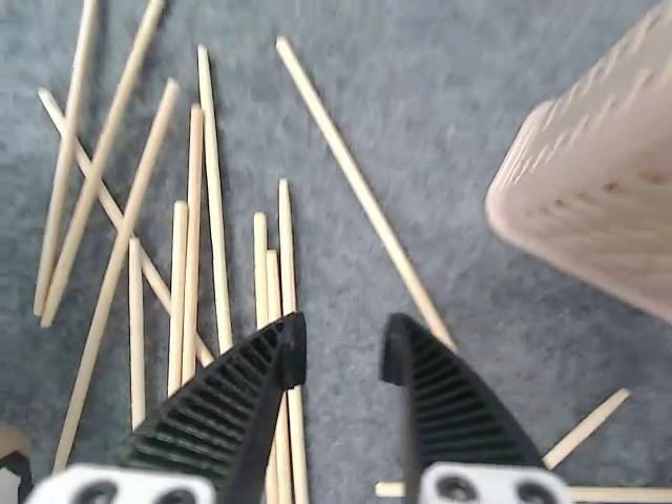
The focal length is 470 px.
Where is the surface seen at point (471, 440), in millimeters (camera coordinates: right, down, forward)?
(23, 34, 86)

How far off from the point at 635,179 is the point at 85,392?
0.754 feet

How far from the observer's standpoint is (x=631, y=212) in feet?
0.43

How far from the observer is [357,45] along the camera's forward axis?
232 mm

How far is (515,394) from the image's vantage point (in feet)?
0.70

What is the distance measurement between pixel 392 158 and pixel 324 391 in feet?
0.37

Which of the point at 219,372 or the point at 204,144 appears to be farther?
the point at 204,144

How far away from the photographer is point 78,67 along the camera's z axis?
231 millimetres

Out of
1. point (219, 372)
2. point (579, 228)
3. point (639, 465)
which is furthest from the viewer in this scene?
point (639, 465)

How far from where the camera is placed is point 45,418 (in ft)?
0.72

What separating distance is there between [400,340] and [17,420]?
0.663 ft

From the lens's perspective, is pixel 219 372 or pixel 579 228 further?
pixel 579 228

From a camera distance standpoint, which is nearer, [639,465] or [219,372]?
[219,372]

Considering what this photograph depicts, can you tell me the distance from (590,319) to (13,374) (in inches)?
10.51

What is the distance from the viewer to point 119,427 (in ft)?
0.71

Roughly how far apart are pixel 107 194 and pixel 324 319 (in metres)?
0.12

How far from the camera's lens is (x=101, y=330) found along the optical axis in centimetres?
21.8

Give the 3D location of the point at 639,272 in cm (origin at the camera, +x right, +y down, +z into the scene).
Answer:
(11.1, 0.8, 18.0)

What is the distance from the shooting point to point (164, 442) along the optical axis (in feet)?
0.28

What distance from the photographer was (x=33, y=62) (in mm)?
236

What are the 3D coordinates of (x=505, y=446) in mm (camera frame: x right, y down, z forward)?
(28, 35, 85)

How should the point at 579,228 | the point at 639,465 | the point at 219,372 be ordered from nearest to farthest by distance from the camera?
the point at 219,372, the point at 579,228, the point at 639,465

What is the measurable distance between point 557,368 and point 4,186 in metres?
0.27
